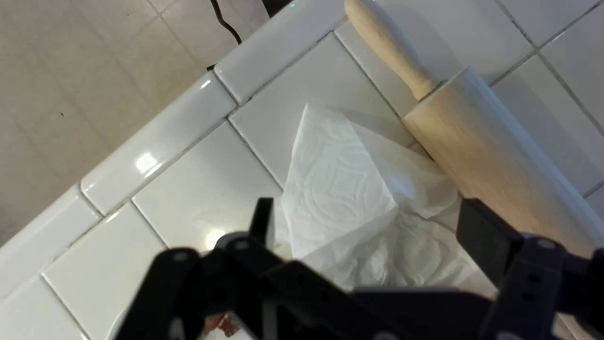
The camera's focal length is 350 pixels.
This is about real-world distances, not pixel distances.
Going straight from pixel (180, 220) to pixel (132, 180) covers 5.4 centimeters.
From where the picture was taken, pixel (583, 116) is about 26.5 centimeters away.
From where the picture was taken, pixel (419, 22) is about 27.0 centimeters away.
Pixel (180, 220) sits 29.8 centimeters from the camera.
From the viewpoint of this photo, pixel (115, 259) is 30.5 centimeters away.
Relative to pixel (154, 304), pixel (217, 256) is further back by 2.9 centimeters.
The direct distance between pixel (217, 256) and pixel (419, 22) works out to 24.2 centimeters.
